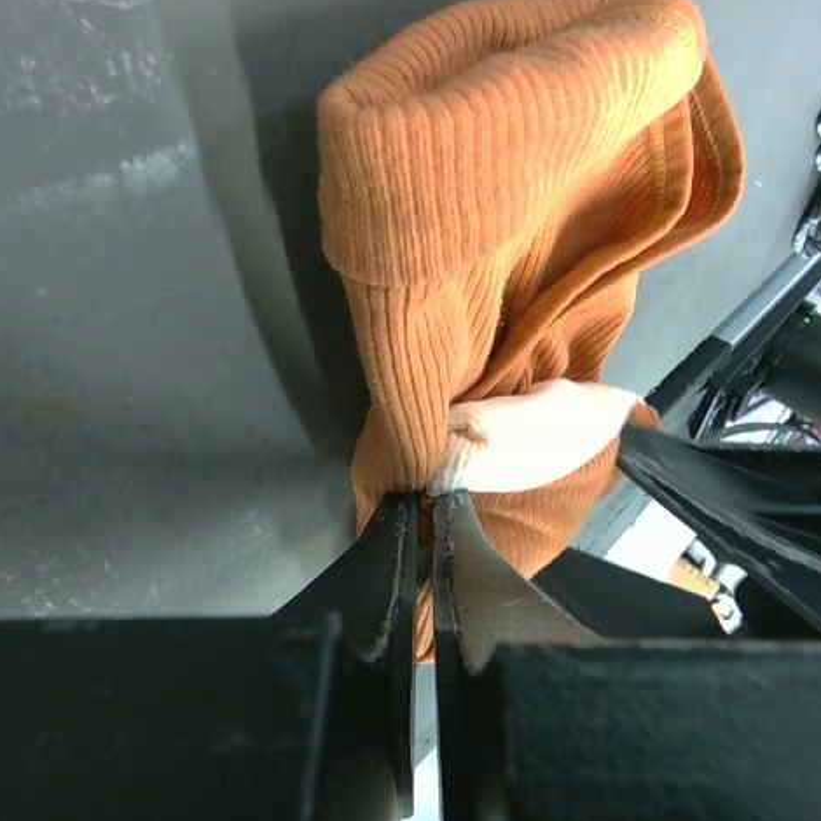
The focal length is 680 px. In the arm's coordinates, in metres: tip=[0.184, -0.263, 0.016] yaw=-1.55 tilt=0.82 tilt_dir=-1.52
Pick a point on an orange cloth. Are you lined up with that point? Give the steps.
Orange cloth: pixel (535, 144)
Spot straight below the gripper: (389, 471)
Gap right in the image ≈ 0.005 m
Gap up in the image ≈ 0.084 m
Image right, in the arm's axes = (cos(yaw), sin(yaw)) = (cos(-1.55), sin(-1.55)) = (0.021, -1.000)
Image up, in the arm's axes = (-sin(yaw), cos(yaw)) = (1.000, 0.021)
Move = gap right × image right + gap up × image up = 0.005 × (0.021, -1.000) + 0.084 × (1.000, 0.021) = (0.084, -0.003) m
Target = tip + move = (0.184, -0.263) + (0.084, -0.003) = (0.268, -0.266) m
Length of the move = √(0.084² + (-0.003)²) = 0.084 m
Lined up (within 0.02 m)? 0.084 ≥ 0.02, so no
